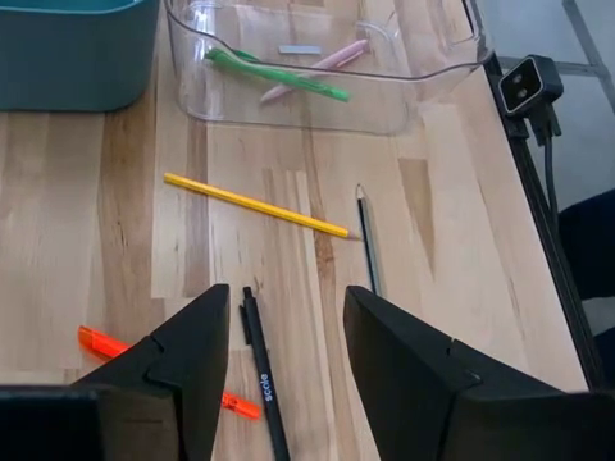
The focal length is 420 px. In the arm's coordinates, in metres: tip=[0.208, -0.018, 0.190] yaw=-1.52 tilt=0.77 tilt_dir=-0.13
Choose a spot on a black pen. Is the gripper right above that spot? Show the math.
Black pen: pixel (251, 324)
Where the gripper would land: (221, 373)
Error right in the picture ≈ 0.021 m
Error up in the picture ≈ 0.035 m
Picture right, in the arm's axes = (cos(yaw), sin(yaw)) = (cos(-1.52), sin(-1.52)) = (0.051, -0.999)
Picture up, in the arm's axes = (-sin(yaw), cos(yaw)) = (0.999, 0.051)
Move = error right × picture right + error up × picture up = 0.021 × (0.051, -0.999) + 0.035 × (0.999, 0.051) = (0.036, -0.019) m
Goal = tip + move = (0.208, -0.018) + (0.036, -0.019) = (0.244, -0.037) m
Length of the move = √(0.036² + (-0.019)²) = 0.041 m
Lined up (within 0.02 m)? 0.041 ≥ 0.02, so no
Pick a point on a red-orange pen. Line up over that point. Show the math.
Red-orange pen: pixel (95, 339)
Where the gripper would land: (221, 373)
Error right in the picture ≈ -0.088 m
Error up in the picture ≈ 0.020 m
Picture right, in the arm's axes = (cos(yaw), sin(yaw)) = (cos(-1.52), sin(-1.52)) = (0.051, -0.999)
Picture up, in the arm's axes = (-sin(yaw), cos(yaw)) = (0.999, 0.051)
Move = error right × picture right + error up × picture up = -0.088 × (0.051, -0.999) + 0.020 × (0.999, 0.051) = (0.015, 0.089) m
Goal = tip + move = (0.208, -0.018) + (0.015, 0.089) = (0.223, 0.071) m
Length of the move = √(0.015² + 0.089²) = 0.090 m
Already lined up (within 0.02 m)? 0.090 ≥ 0.02, so no
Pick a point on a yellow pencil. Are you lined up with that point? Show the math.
Yellow pencil: pixel (174, 179)
Where the gripper would land: (221, 373)
Error right in the picture ≈ -0.044 m
Error up in the picture ≈ 0.150 m
Picture right, in the arm's axes = (cos(yaw), sin(yaw)) = (cos(-1.52), sin(-1.52)) = (0.051, -0.999)
Picture up, in the arm's axes = (-sin(yaw), cos(yaw)) = (0.999, 0.051)
Move = error right × picture right + error up × picture up = -0.044 × (0.051, -0.999) + 0.150 × (0.999, 0.051) = (0.148, 0.052) m
Goal = tip + move = (0.208, -0.018) + (0.148, 0.052) = (0.356, 0.034) m
Length of the move = √(0.148² + 0.052²) = 0.157 m
Lined up (within 0.02 m)? 0.157 ≥ 0.02, so no
